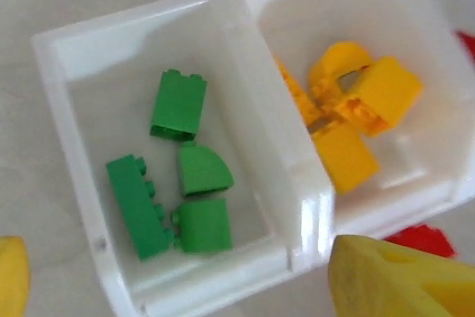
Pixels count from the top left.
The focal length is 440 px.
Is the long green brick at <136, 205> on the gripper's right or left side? Left.
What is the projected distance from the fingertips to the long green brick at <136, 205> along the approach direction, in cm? 14.7 cm.
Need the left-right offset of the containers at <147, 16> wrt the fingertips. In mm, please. Left by 16 mm.
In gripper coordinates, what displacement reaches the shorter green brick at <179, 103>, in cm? Right by 0.3 cm, then down by 6.4 cm, then forward by 19.5 cm.
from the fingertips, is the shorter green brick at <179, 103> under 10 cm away No.
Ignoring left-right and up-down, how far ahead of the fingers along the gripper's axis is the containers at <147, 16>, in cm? 19.2 cm.
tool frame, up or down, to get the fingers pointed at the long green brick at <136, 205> Down.
